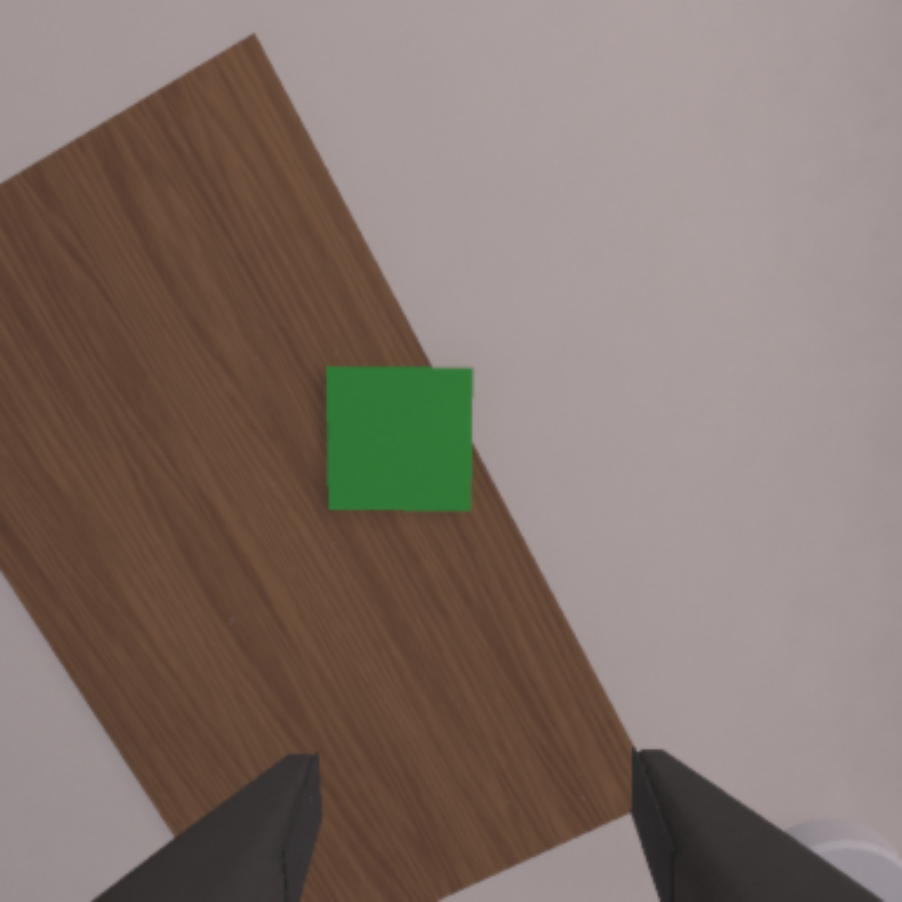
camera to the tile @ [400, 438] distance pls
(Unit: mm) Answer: around 424 mm
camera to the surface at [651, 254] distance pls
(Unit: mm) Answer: around 411 mm
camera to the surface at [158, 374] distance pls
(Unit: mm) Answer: around 424 mm
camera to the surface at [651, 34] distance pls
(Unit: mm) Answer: around 392 mm
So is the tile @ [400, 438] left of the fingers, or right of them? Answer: left
